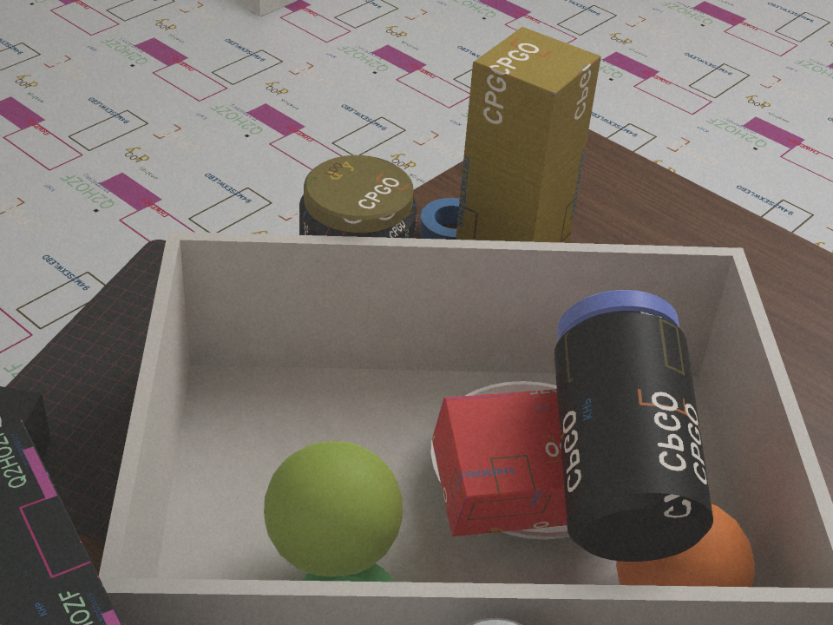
- Find the depth of the jar located at (629, 429).
- It's 0.685 metres away.
- Please compare pixel (814, 82) and the box located at (526, 139) and say which is nearer to the camera.
- Should be the box located at (526, 139).
- please estimate depth for pixel (134, 17)
- 2.598 metres from the camera.
- Depth of pixel (790, 520) from the viewer?
- Close to 0.756 metres.
